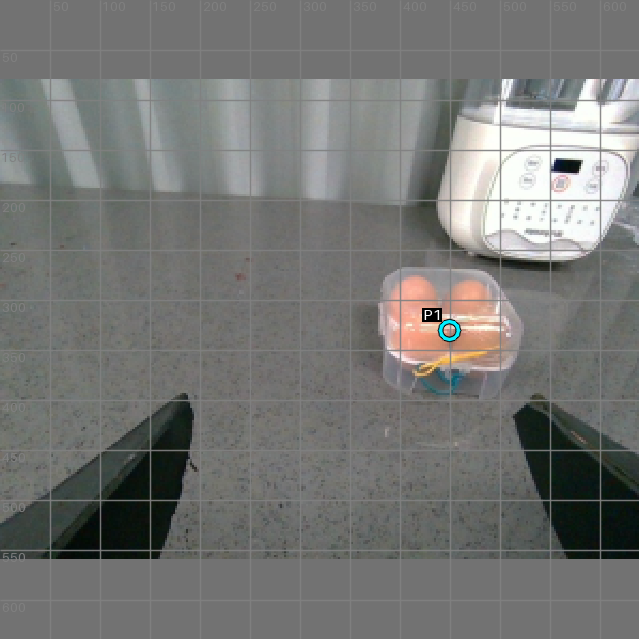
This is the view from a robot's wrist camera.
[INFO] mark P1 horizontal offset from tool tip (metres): 0.087 right
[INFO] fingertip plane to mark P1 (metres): 0.172
